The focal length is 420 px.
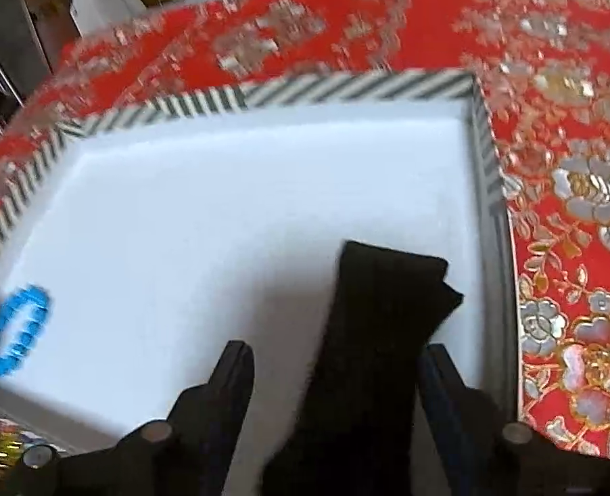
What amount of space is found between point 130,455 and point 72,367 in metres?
0.162

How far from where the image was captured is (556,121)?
0.717 ft

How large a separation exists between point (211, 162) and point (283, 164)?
0.172ft

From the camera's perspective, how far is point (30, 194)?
0.280 m

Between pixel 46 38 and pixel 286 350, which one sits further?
pixel 46 38

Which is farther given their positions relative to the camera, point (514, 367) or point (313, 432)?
point (313, 432)

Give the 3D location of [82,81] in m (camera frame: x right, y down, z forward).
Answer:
(-0.302, -0.221, 0.468)

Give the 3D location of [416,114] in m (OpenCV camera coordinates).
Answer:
(0.067, -0.082, 0.237)

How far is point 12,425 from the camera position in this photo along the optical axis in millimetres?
152

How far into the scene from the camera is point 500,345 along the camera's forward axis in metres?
0.138

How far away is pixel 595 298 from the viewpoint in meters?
0.151

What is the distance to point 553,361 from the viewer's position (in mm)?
143

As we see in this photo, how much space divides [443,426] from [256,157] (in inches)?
8.02

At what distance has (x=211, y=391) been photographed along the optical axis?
0.095m

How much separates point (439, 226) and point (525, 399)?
3.61 inches

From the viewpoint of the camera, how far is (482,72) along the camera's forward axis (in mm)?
265

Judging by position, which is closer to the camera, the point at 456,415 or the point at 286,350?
the point at 456,415
